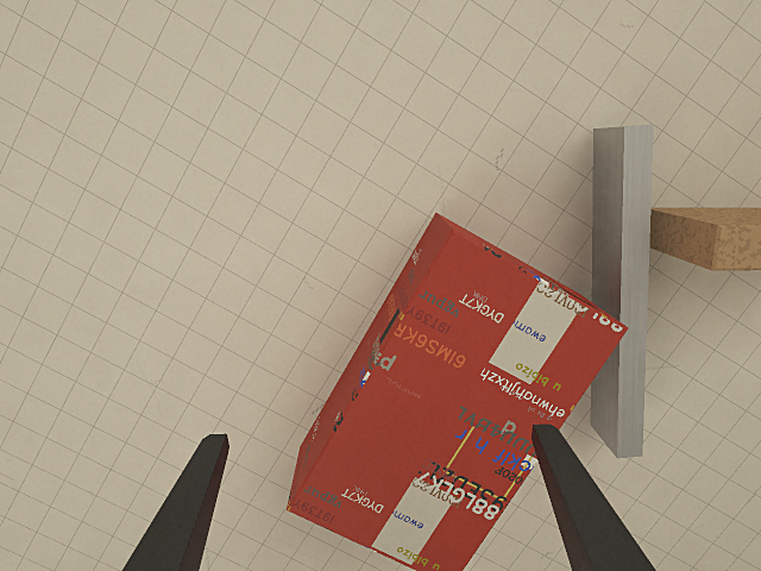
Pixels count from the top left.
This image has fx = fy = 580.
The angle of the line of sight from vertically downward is 14°.
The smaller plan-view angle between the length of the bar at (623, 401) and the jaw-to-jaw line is 87°.
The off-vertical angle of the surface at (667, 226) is 0°.
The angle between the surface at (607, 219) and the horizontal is 90°.
